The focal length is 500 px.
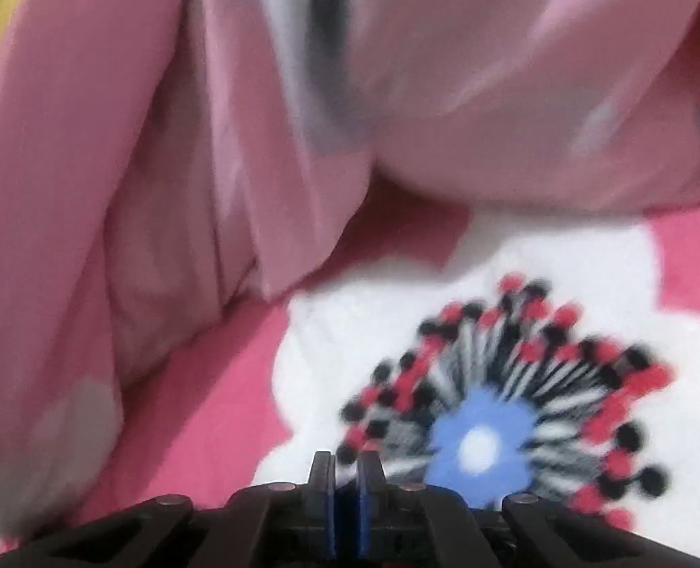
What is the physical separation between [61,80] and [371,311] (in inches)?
7.10

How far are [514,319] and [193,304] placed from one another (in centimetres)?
19.1

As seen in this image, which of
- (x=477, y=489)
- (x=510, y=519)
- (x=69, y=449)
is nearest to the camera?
(x=510, y=519)

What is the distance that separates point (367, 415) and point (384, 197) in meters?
0.12

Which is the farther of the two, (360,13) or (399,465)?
(399,465)

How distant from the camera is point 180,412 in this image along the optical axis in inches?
11.36

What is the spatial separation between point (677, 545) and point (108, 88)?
0.28 metres

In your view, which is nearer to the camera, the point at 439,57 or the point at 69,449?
the point at 439,57

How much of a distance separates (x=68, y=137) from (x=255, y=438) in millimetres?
170

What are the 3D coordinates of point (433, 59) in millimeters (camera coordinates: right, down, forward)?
(26, -71, 149)

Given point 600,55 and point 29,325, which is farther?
point 29,325

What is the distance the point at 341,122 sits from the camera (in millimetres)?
176

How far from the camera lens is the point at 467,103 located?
0.520ft

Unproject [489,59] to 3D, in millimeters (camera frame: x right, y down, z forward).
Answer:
(42, -70, 144)

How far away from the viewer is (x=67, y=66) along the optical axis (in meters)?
0.19

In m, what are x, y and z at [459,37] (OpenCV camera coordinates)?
(0.033, -0.076, 0.140)

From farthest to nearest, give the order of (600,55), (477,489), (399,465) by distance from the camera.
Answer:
1. (399,465)
2. (477,489)
3. (600,55)

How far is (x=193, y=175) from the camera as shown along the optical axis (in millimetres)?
254

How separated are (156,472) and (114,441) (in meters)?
0.05

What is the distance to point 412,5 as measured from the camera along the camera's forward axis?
0.13 meters

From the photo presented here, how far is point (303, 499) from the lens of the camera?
0.10 meters

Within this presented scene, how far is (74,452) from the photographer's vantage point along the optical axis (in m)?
0.27

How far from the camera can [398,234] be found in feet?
0.84
